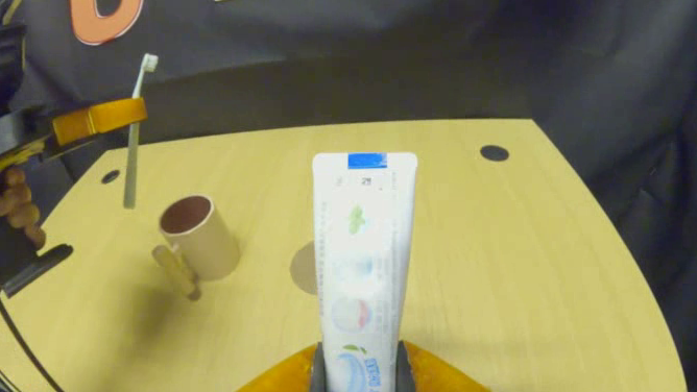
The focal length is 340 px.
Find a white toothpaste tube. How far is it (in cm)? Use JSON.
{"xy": [363, 234], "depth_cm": 10.1}
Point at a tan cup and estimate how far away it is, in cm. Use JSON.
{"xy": [200, 237], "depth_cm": 34.1}
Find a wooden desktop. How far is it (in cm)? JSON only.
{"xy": [532, 286], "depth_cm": 34.7}
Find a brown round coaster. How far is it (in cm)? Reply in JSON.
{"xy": [303, 268], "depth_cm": 39.9}
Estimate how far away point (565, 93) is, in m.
0.58
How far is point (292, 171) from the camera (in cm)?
57.9
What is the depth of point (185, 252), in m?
0.35
